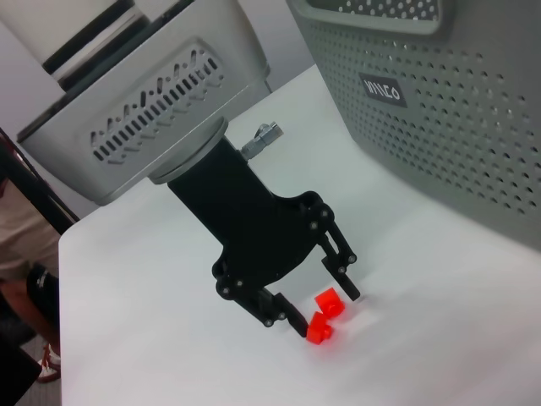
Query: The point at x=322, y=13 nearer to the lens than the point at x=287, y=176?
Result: Yes.
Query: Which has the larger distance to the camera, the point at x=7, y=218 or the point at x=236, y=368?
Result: The point at x=7, y=218.
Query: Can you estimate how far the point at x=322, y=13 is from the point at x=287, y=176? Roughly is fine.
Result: Approximately 206 millimetres.
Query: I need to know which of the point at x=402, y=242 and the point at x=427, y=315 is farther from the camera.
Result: The point at x=402, y=242.
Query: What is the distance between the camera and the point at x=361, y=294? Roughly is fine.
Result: Approximately 368 millimetres.
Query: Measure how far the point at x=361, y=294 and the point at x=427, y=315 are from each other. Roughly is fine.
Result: Approximately 53 millimetres.
